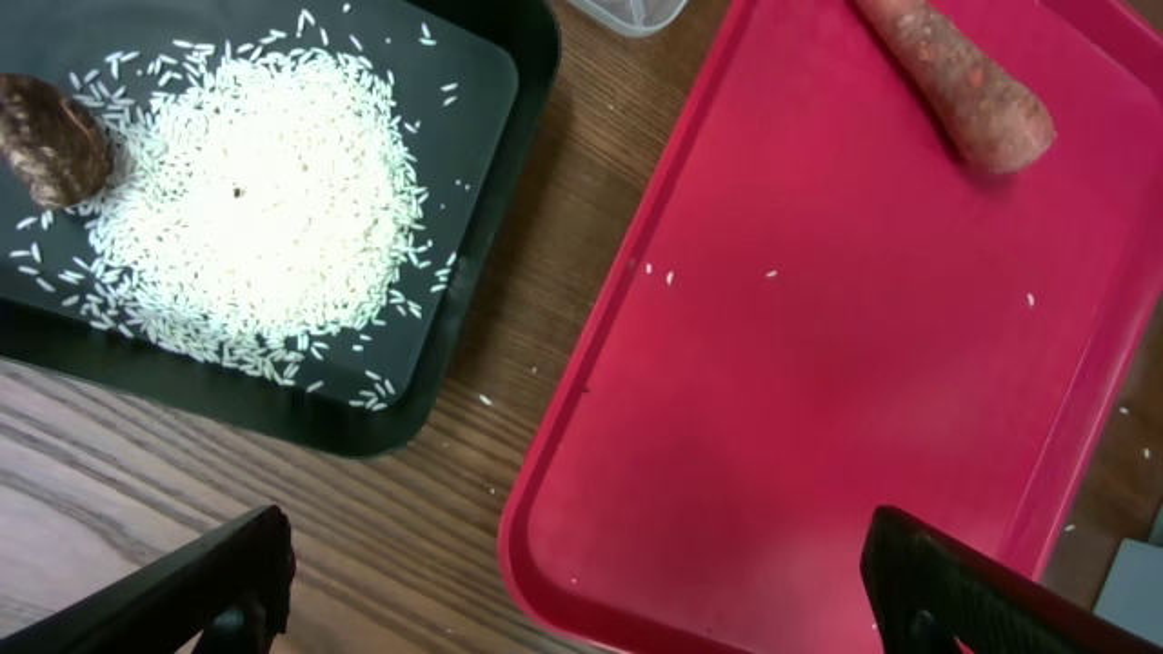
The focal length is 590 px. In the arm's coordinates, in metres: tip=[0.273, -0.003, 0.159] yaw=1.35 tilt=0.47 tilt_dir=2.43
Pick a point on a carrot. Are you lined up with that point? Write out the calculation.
Carrot: at (994, 117)
Spot straight below the gripper: (488, 387)
Error right in the picture ≈ 0.237 m
Error up in the picture ≈ 0.131 m
Picture right, in the arm's axes = (cos(yaw), sin(yaw)) = (cos(1.35), sin(1.35)) = (0.219, 0.976)
Picture up, in the arm's axes = (-sin(yaw), cos(yaw)) = (-0.976, 0.219)
Move = error right · picture right + error up · picture up = 0.237 · (0.219, 0.976) + 0.131 · (-0.976, 0.219) = (-0.076, 0.260) m
Target = tip + move = (0.273, -0.003) + (-0.076, 0.260) = (0.197, 0.257) m
Distance to move = √((-0.076)² + 0.260²) = 0.271 m
Lined up (within 0.02 m)? 0.271 ≥ 0.02, so no
